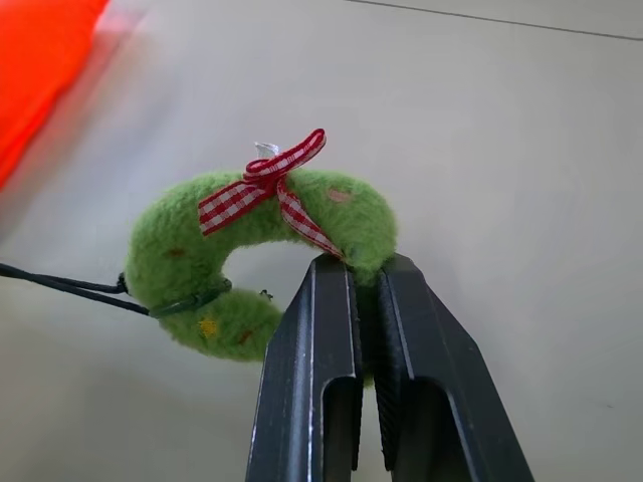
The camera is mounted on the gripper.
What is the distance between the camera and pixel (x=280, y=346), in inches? 2.7 in
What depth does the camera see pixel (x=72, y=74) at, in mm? 223 mm
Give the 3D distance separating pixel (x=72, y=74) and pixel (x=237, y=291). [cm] 19.7 cm
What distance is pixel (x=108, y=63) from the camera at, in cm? 23.4 cm
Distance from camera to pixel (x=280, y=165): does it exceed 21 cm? no
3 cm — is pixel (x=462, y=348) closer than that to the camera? no
